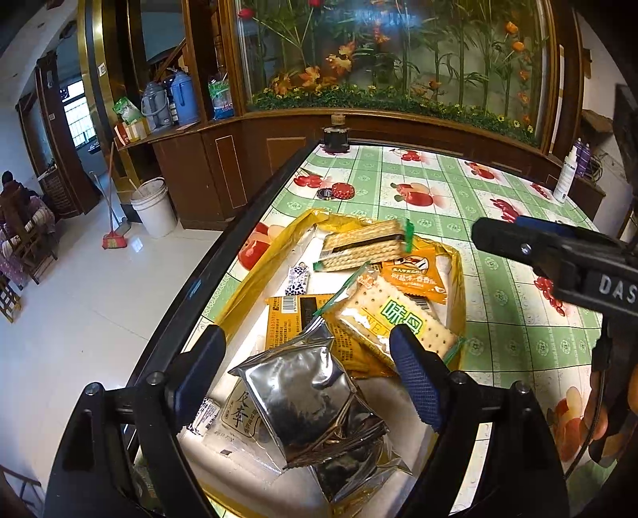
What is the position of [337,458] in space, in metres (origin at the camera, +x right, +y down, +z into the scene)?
(0.019, 0.125, 0.119)

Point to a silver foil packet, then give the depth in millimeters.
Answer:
(303, 403), 125 millimeters

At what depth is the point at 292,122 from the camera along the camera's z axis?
1.15 meters

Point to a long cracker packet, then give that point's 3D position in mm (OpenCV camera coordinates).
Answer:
(363,245), at (57, -16, 243)

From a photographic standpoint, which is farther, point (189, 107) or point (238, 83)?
point (189, 107)

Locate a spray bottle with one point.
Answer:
(566, 175)

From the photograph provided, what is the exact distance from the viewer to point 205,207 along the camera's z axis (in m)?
1.49

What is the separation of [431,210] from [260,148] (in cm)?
119.3

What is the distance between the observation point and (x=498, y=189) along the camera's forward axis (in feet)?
1.35

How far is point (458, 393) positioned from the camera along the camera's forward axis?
6.1cm

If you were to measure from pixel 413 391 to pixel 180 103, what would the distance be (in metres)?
1.65

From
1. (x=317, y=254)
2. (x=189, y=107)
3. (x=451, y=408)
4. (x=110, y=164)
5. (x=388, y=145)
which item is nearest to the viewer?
(x=451, y=408)

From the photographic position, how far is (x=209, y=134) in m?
1.16

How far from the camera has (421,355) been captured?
0.279 feet

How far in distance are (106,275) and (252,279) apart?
188.6 cm

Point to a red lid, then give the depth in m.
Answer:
[343, 190], 0.386 m

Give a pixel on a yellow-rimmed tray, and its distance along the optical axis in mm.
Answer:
(255,279), 222 mm

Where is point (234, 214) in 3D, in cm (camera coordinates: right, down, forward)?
(-47.5, -30.6, 155.9)

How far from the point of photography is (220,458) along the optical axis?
0.14 metres

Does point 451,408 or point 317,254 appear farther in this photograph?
point 317,254

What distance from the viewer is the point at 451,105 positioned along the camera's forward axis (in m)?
0.92

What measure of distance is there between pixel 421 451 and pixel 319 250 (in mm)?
240

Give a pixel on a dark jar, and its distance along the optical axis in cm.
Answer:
[336,138], 52.3 cm
